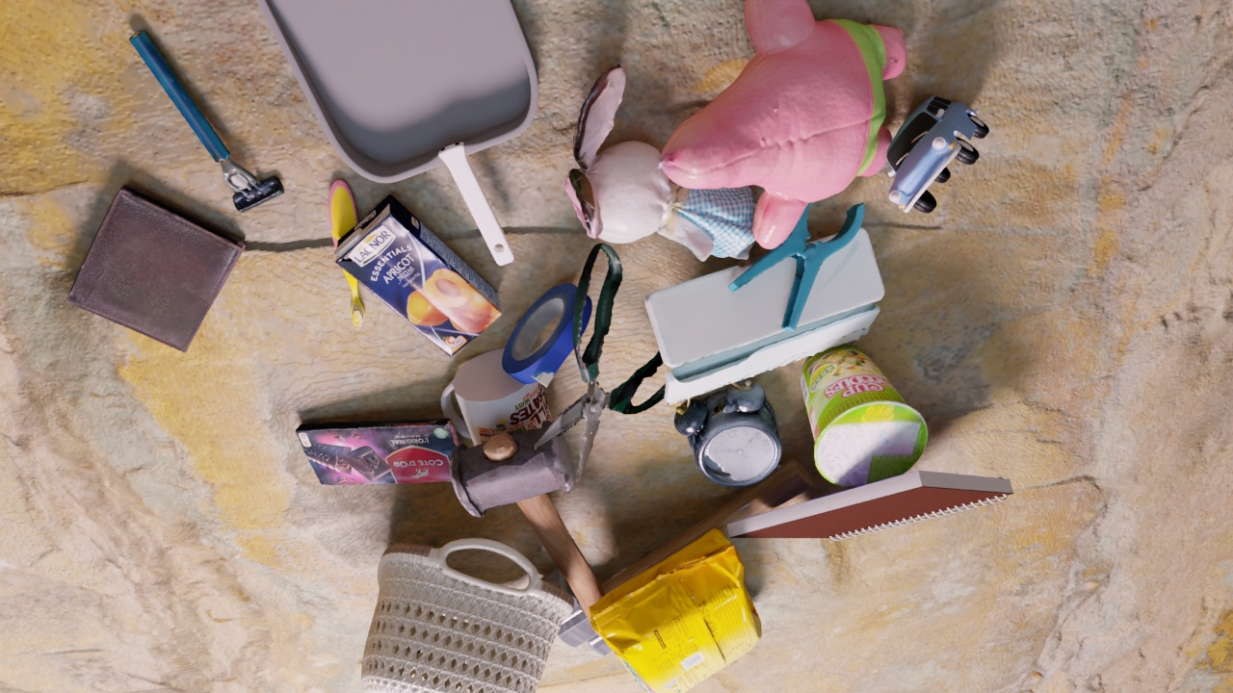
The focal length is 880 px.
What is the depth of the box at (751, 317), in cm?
75.9
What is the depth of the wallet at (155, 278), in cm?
71.4
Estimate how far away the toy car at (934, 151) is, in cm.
64.3
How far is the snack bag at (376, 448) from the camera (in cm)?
82.9
